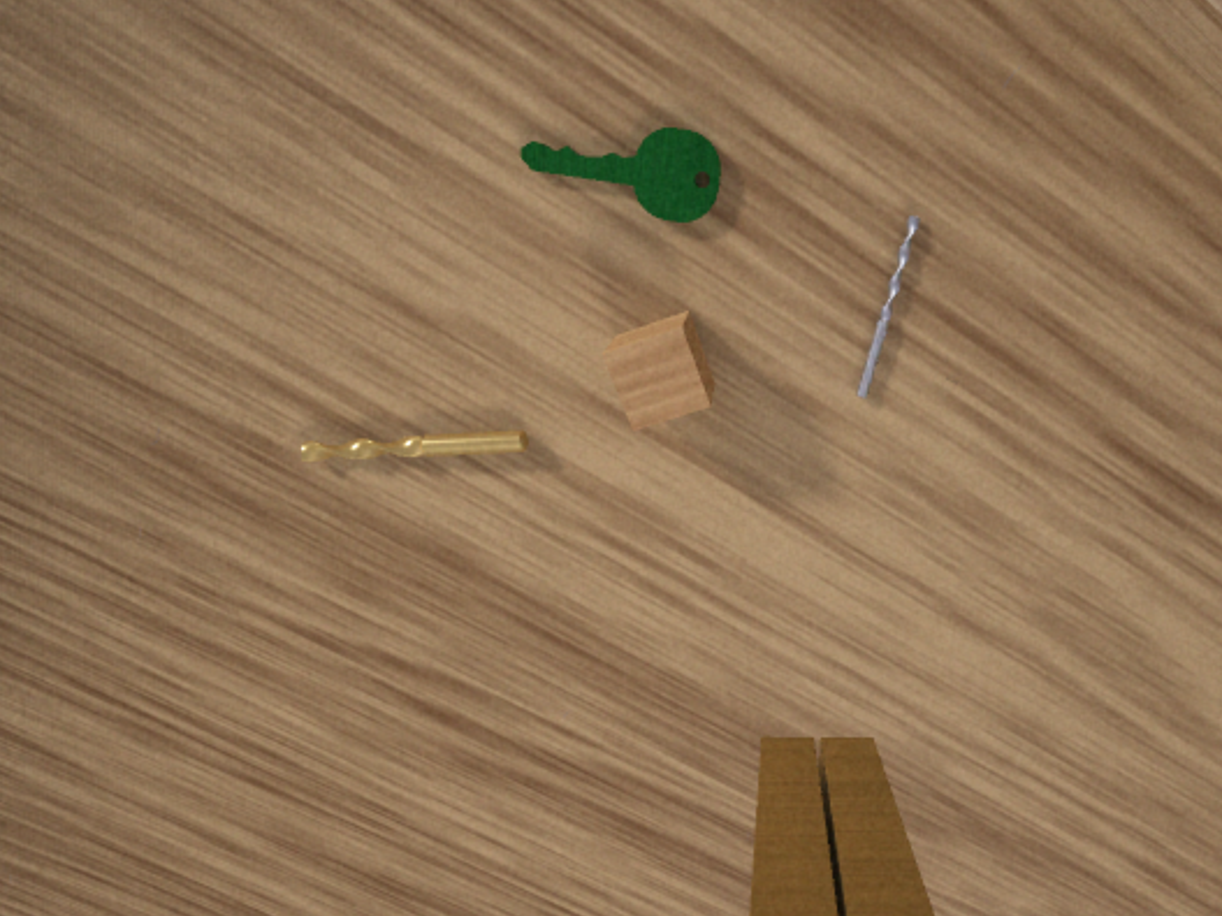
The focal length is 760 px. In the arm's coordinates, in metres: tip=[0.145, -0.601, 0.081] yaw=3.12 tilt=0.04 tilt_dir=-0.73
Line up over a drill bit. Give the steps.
Drill bit: at (886, 311)
Spot straight below the gripper: (781, 424)
Error right in the image ≈ 0.028 m
Error up in the image ≈ 0.034 m
Image right, in the arm's axes = (cos(yaw), sin(yaw)) = (cos(3.12), sin(3.12)) = (-1.000, 0.022)
Image up, in the arm's axes = (-sin(yaw), cos(yaw)) = (-0.022, -1.000)
Move = error right · image right + error up · image up = 0.028 · (-1.000, 0.022) + 0.034 · (-0.022, -1.000) = (-0.029, -0.033) m
Goal = tip + move = (0.145, -0.601) + (-0.029, -0.033) = (0.116, -0.634) m
Distance to move = √((-0.029)² + (-0.033)²) = 0.044 m
Lined up to begin with (within 0.02 m)? 0.044 ≥ 0.02, so no
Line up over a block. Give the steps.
Block: at (659, 372)
Spot straight below the gripper: (781, 424)
Error right in the image ≈ -0.032 m
Error up in the image ≈ 0.021 m
Image right, in the arm's axes = (cos(yaw), sin(yaw)) = (cos(3.12), sin(3.12)) = (-1.000, 0.022)
Image up, in the arm's axes = (-sin(yaw), cos(yaw)) = (-0.022, -1.000)
Move = error right · image right + error up · image up = -0.032 · (-1.000, 0.022) + 0.021 · (-0.022, -1.000) = (0.032, -0.022) m
Goal = tip + move = (0.145, -0.601) + (0.032, -0.022) = (0.177, -0.623) m
Distance to move = √(0.032² + (-0.022)²) = 0.039 m
Lined up to begin with (within 0.02 m)? 0.039 ≥ 0.02, so no
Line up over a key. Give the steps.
Key: at (645, 170)
Spot straight below the gripper: (781, 424)
Error right in the image ≈ -0.037 m
Error up in the image ≈ 0.069 m
Image right, in the arm's axes = (cos(yaw), sin(yaw)) = (cos(3.12), sin(3.12)) = (-1.000, 0.022)
Image up, in the arm's axes = (-sin(yaw), cos(yaw)) = (-0.022, -1.000)
Move = error right · image right + error up · image up = -0.037 · (-1.000, 0.022) + 0.069 · (-0.022, -1.000) = (0.035, -0.070) m
Goal = tip + move = (0.145, -0.601) + (0.035, -0.070) = (0.180, -0.671) m
Distance to move = √(0.035² + (-0.070)²) = 0.078 m
Lined up to begin with (within 0.02 m)? 0.078 ≥ 0.02, so no
